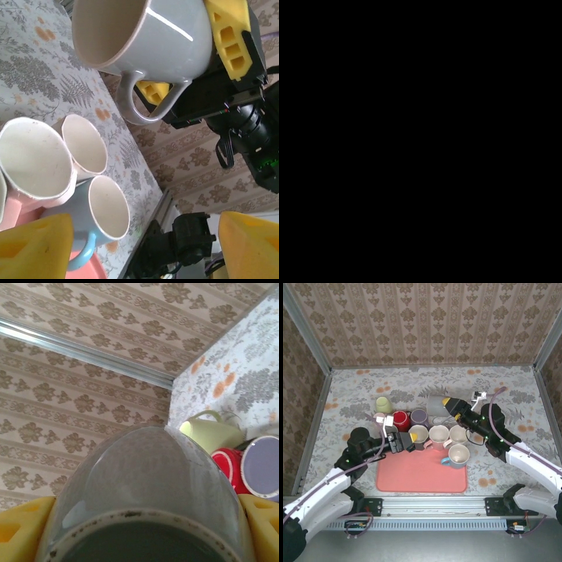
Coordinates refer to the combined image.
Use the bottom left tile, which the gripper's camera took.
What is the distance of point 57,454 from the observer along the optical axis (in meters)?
0.721

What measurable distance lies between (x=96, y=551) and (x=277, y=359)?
441 millimetres

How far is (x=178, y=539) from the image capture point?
0.061 meters

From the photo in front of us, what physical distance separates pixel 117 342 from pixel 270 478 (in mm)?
649

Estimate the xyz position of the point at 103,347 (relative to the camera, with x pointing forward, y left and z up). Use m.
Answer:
(0.797, 0.127, 0.262)

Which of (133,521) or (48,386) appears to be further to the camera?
(48,386)

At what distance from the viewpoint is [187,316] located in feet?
1.982

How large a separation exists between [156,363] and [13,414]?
0.512 meters

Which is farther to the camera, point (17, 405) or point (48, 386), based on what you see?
point (48, 386)

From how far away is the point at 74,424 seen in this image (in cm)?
76.0

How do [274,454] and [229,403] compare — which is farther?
[229,403]

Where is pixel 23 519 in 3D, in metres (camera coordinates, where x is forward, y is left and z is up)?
(0.076, 0.039, -0.032)

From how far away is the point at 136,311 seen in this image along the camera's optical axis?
62.0cm

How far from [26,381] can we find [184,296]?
0.546 meters

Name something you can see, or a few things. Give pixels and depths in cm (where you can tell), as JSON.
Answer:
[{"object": "purple mug", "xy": [271, 469], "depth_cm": 24.9}, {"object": "red mug", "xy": [228, 463], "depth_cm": 31.9}, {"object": "pale green mug", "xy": [210, 431], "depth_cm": 39.9}, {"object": "grey mug", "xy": [146, 480]}]

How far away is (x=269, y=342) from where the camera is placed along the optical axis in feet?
1.373

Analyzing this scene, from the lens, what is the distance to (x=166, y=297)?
562mm

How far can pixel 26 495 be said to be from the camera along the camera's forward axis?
665mm
